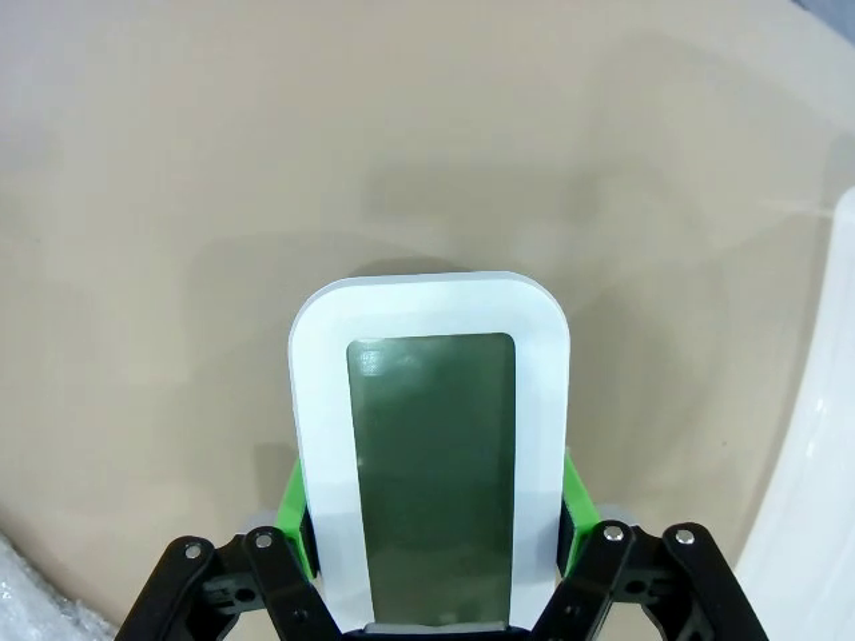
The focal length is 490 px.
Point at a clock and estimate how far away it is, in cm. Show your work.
Location: (430, 442)
Edges: (299, 453), (563, 449)
Size in pixels = √((563 − 299)² + (453 − 449)²) = 264 px
Real size ≈ 6.5 cm
Depth = focal length × real size / size in pixels = 490 × 6.5 / 264 = 12.1 cm
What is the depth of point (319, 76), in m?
0.148
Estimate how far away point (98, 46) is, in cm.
13.8
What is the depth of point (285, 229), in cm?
15.5
